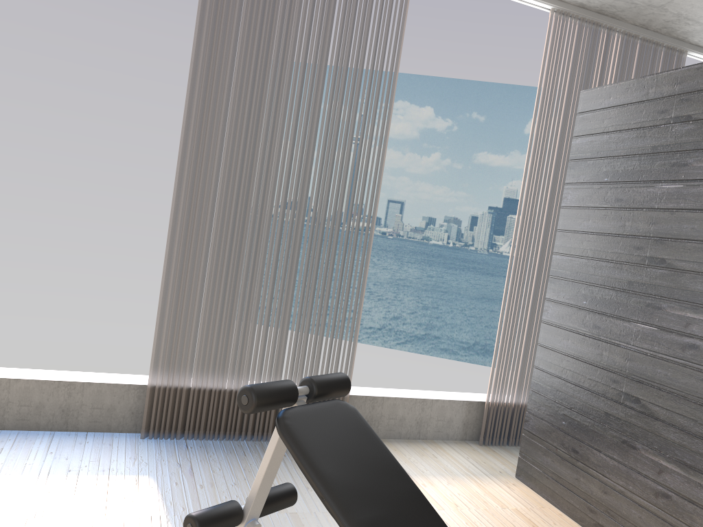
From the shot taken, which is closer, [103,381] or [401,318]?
[103,381]

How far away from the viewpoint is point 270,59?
10.4 feet

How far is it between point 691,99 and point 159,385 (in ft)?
9.31

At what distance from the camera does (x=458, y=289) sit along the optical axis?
106 ft

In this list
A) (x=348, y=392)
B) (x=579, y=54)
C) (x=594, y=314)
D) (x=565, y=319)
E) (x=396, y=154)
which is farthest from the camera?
(x=396, y=154)

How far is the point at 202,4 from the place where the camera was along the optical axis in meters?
3.03

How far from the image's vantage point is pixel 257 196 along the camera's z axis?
10.6ft

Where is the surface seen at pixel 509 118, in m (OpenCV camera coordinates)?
(8.19, -7.51, 31.50)

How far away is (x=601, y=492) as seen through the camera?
2796mm

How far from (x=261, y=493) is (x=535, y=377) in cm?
188

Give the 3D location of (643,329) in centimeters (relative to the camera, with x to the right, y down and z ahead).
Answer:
(129, 29, 268)

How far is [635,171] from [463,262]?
29673 millimetres

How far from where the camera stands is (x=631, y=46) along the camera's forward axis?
3905 mm

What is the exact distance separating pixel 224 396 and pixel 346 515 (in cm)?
187

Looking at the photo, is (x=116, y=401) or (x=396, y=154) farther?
(x=396, y=154)

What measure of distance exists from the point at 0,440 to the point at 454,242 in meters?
30.2

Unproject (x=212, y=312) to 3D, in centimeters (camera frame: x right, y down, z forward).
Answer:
(-73, 26, 319)

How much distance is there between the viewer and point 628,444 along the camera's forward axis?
2.68m

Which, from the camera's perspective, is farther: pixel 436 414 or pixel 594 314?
pixel 436 414

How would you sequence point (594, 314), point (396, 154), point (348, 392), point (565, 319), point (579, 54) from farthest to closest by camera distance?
point (396, 154) > point (579, 54) > point (565, 319) > point (594, 314) > point (348, 392)

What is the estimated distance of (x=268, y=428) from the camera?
3.39 m

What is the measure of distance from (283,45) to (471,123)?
98.7ft

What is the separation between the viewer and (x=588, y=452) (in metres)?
2.89
